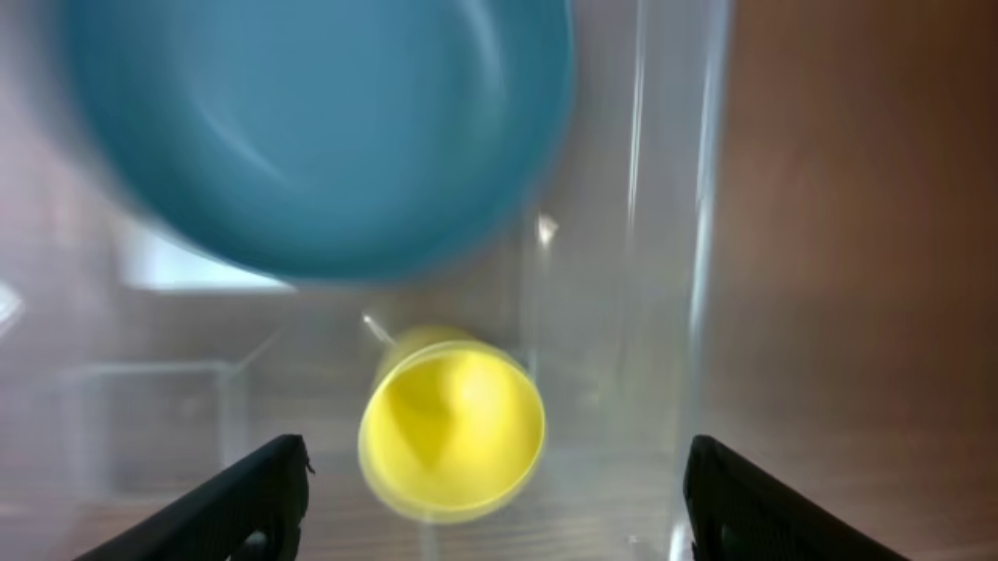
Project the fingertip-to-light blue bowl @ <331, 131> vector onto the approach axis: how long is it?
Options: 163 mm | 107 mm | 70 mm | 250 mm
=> 163 mm
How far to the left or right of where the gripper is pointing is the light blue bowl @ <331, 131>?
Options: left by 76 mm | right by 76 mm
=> left by 76 mm
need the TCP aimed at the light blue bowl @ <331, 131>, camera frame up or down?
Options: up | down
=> up
